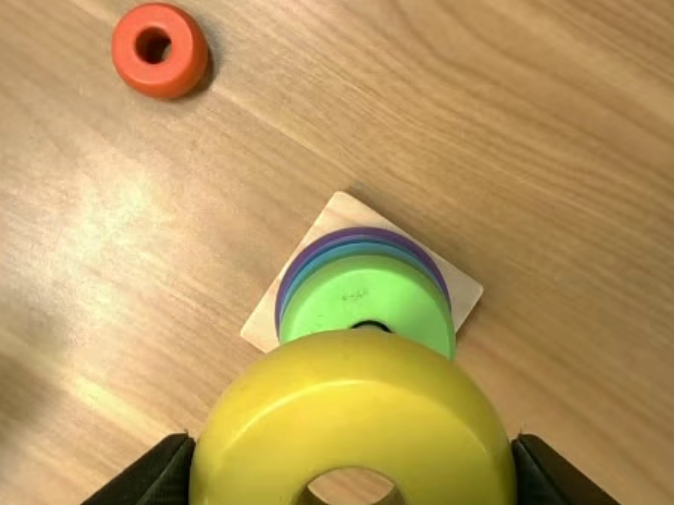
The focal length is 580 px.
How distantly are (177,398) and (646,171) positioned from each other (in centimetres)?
26.1

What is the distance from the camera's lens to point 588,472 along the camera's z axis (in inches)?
11.48

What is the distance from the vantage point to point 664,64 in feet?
0.929

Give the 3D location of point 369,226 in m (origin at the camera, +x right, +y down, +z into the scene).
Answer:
(0.015, -0.012, 0.267)

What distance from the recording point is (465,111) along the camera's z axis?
28.5 cm

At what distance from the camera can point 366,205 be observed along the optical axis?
0.287 meters

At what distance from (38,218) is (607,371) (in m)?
0.295

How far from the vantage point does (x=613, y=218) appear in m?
0.286

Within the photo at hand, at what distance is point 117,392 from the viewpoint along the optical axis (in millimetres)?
292

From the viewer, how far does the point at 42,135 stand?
288 mm

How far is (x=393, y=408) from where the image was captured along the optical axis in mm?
74

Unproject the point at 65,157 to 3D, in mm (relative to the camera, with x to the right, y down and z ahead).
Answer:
(-134, -47, 288)

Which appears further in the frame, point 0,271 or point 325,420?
point 0,271

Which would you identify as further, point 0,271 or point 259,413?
point 0,271

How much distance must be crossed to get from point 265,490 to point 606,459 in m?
0.271

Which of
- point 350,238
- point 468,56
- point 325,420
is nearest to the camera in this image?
point 325,420

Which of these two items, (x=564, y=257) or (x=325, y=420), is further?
(x=564, y=257)

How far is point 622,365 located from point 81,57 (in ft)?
1.019

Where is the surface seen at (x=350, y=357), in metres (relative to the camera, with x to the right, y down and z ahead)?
(0.002, 0.014, 0.079)

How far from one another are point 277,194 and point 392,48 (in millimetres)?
92

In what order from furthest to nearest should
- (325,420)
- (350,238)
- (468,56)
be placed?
(468,56)
(350,238)
(325,420)

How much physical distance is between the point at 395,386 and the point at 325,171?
22.0 cm

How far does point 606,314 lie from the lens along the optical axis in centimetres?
28.8
